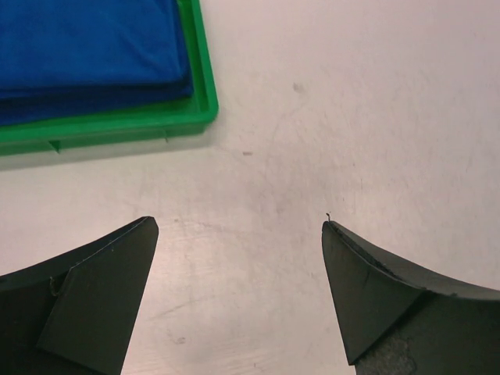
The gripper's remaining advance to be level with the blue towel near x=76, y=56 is 9.3 in.
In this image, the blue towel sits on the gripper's left.
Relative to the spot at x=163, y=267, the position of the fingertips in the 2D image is higher.
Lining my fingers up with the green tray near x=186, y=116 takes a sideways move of 2.6 in left.
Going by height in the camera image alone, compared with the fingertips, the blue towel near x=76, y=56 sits higher.
